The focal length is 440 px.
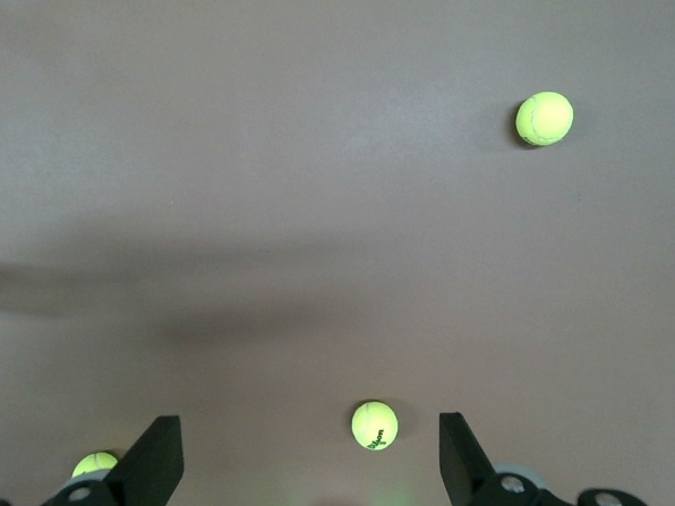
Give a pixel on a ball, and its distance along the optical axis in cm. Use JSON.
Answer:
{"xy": [374, 425], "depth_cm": 63.4}

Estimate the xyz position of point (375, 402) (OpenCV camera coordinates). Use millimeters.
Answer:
(58, 230, 668)

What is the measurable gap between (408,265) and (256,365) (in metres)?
0.277

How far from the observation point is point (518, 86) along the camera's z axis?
58.6cm

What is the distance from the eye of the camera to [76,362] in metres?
0.683

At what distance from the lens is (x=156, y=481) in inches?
5.07

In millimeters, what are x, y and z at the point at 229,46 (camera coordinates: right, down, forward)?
(-145, -276, 590)

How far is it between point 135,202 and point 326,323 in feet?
1.081

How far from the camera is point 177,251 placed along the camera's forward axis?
2.115 ft

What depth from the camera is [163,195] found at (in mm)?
630

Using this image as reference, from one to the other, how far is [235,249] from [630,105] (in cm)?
57.9

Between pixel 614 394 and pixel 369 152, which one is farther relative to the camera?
pixel 614 394

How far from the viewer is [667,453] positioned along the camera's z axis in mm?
674

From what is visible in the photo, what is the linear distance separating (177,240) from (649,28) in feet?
2.293

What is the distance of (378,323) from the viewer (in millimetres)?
653

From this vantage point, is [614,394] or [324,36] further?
[614,394]

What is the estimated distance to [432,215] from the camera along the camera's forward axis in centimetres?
62.1
